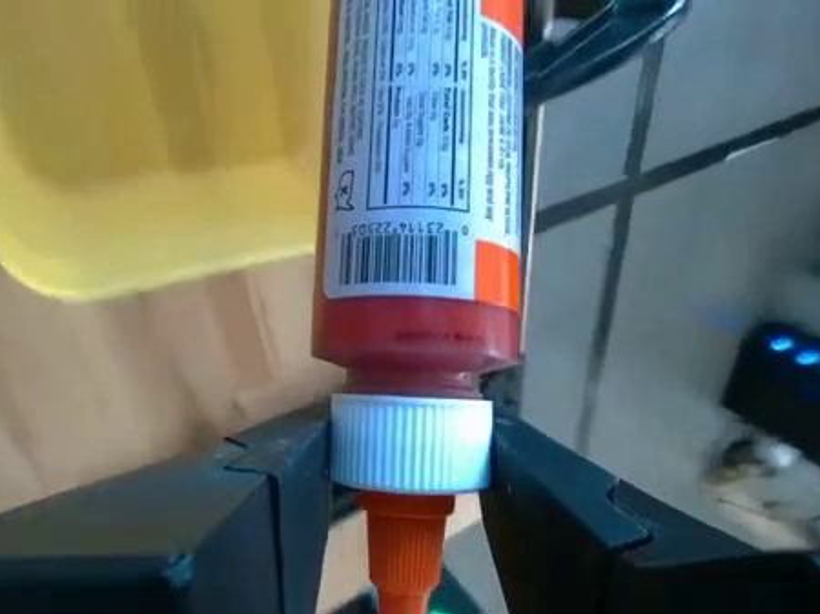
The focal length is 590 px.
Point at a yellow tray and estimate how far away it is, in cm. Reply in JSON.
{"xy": [133, 102], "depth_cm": 19.5}
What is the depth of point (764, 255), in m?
2.464
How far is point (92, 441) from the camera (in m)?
0.247
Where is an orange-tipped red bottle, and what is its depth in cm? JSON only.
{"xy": [418, 283], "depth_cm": 8.6}
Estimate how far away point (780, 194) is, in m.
2.275
